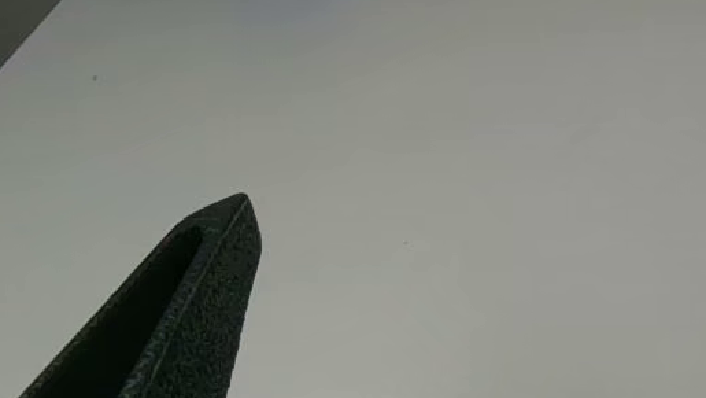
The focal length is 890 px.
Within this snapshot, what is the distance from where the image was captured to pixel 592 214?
314 millimetres

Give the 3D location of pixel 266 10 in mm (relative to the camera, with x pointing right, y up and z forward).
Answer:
(-42, 99, 494)

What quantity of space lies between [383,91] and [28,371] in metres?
0.185

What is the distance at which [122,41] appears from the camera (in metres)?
0.491

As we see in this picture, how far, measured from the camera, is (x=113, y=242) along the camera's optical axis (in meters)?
0.358

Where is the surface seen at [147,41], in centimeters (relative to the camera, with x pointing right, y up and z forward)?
(-10.0, 7.9, 48.7)

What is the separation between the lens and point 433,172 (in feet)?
1.158

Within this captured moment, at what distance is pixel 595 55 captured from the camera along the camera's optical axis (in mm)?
400

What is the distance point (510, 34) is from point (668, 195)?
0.144 m

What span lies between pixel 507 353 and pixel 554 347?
0.015 m

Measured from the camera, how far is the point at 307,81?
1.405 feet

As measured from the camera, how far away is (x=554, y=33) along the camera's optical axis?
42.3 cm

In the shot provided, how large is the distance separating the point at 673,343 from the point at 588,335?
0.027 meters

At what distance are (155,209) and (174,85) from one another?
94 millimetres

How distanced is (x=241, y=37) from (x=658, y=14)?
0.687 feet

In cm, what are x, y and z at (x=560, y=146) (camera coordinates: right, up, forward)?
(8.4, 2.2, 35.0)

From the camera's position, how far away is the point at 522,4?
452 mm

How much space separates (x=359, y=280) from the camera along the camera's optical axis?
0.312 m
